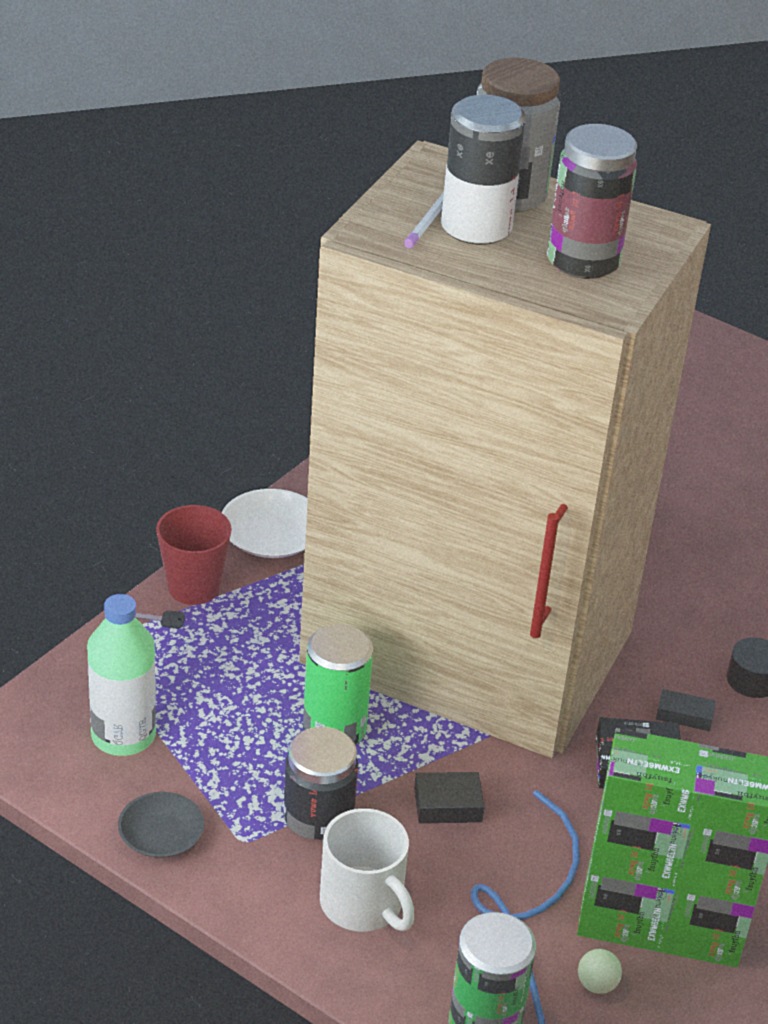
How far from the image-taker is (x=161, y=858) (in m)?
1.896

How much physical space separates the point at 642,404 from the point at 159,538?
22.89 inches

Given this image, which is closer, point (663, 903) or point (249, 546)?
point (663, 903)

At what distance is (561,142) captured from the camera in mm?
4499

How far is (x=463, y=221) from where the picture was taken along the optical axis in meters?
1.789

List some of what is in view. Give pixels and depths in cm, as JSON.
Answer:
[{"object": "pencil", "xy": [424, 223], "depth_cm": 181.1}]

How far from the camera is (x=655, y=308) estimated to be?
1.750m

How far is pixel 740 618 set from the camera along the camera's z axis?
222.0cm

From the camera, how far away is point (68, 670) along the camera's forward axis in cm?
208.7

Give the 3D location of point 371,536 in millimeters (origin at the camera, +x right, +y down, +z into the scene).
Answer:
(-12, 24, 1962)

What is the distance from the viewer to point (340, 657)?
1.951m

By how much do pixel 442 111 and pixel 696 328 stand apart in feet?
6.699

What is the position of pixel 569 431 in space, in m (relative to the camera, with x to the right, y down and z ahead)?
(0.168, -0.073, 1.780)

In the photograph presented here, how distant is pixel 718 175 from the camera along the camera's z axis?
442.7cm

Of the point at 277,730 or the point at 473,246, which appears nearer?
the point at 473,246

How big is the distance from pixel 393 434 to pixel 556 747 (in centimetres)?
39.2

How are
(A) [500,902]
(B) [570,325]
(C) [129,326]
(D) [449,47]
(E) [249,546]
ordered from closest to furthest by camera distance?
(B) [570,325]
(A) [500,902]
(E) [249,546]
(C) [129,326]
(D) [449,47]

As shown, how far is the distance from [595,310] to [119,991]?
1.310m
